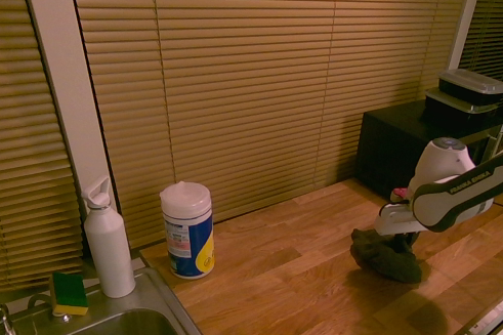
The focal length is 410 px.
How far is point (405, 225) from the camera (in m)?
0.97
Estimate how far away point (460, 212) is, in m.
0.74
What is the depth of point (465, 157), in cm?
82.3
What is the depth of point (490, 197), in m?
0.69
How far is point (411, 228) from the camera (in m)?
0.99
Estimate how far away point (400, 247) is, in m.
1.04
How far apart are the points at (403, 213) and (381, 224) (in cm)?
5.5
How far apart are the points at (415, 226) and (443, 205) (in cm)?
23.8
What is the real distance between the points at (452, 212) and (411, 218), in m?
0.22
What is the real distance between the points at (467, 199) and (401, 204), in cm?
22.7
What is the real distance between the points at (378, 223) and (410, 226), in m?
0.08
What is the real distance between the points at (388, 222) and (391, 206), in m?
0.04
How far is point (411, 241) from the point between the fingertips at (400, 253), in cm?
5.9
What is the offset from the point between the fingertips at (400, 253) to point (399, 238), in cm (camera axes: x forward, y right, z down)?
-4.4, -1.3, -4.3
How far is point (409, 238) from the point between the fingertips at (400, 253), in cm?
6.4
